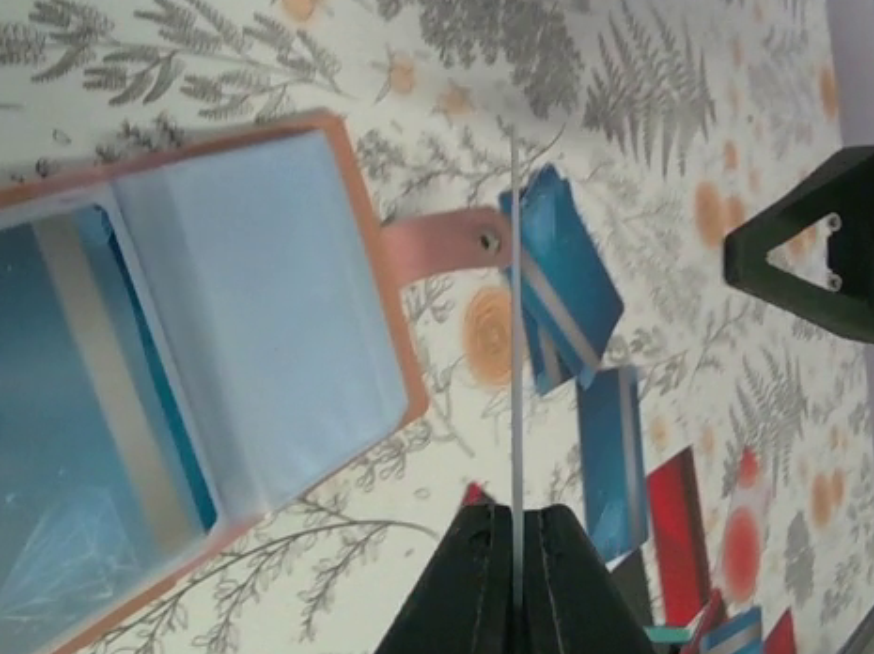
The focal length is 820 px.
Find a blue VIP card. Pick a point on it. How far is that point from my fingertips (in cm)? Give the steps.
Where the fingertips would meet: pixel (519, 549), depth: about 9.5 cm
Blue VIP card: pixel (608, 403), depth: about 37.8 cm
Ahead = object depth - fingertip depth = 37.8 - 9.5 = 28.3 cm
Right of the fingertips: about 4.7 cm
Down from the fingertips: about 3.4 cm
Total distance = sqrt(ahead^2 + right^2 + down^2) = sqrt(28.3^2 + 4.7^2 + 3.4^2) = 28.9 cm
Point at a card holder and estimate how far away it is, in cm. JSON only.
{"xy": [64, 365], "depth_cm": 18.1}
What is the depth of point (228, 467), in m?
0.210
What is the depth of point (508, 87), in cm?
34.1
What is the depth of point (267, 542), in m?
0.230
